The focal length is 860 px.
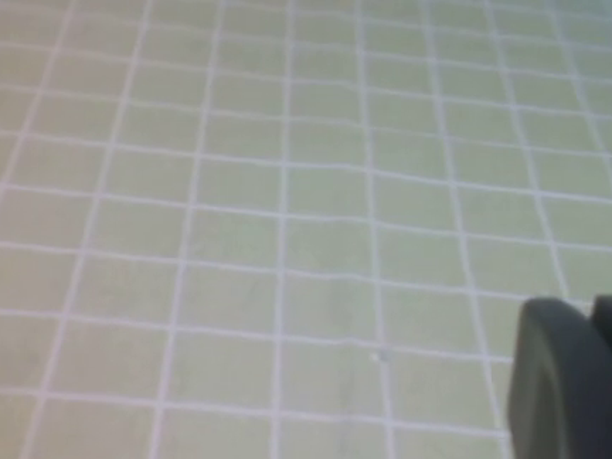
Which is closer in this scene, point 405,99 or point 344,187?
point 344,187

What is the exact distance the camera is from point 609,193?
1.796 ft

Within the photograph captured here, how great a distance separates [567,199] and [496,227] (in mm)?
59

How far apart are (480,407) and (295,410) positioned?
0.09 metres

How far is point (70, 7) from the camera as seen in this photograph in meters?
0.59

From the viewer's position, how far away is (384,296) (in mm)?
453

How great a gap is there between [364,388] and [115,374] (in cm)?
11.6

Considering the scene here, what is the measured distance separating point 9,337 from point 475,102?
0.35 meters

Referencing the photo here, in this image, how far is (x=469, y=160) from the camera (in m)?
0.55

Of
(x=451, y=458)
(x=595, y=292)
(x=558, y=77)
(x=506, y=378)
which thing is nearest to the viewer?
(x=451, y=458)

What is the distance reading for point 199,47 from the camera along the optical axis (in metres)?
0.58

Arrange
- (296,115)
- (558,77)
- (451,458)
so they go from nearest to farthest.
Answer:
(451,458) < (296,115) < (558,77)

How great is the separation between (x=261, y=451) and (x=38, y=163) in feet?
0.70

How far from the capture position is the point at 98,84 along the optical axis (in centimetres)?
53.8

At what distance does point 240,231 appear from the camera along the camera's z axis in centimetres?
46.9

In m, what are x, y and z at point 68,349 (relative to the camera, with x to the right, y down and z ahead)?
(-0.110, 0.056, 0.396)

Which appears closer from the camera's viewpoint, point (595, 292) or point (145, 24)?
point (595, 292)

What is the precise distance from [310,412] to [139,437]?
0.255ft

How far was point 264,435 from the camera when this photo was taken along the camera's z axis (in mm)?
381

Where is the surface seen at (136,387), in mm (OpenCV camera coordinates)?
(-77, 71, 388)

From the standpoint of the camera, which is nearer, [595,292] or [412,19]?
[595,292]

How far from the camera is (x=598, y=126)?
59.6 centimetres

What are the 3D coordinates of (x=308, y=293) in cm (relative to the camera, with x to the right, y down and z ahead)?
(0.1, 3.3, 44.6)
